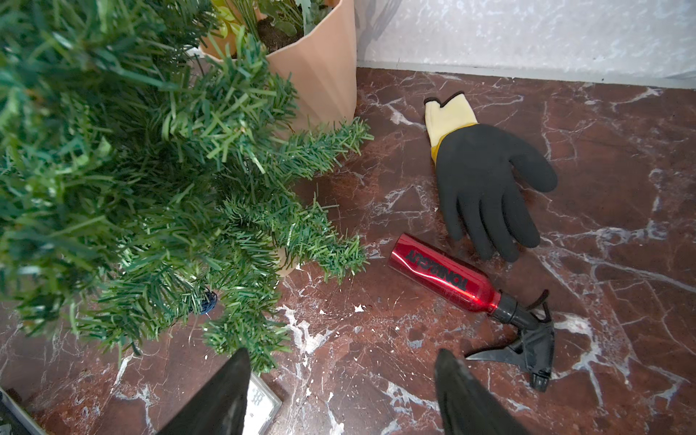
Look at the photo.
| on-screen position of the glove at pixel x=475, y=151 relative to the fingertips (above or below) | above |
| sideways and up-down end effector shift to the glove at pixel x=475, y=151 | right 0.18 m; up 0.02 m |
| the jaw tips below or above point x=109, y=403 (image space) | above |
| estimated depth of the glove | 0.33 m |
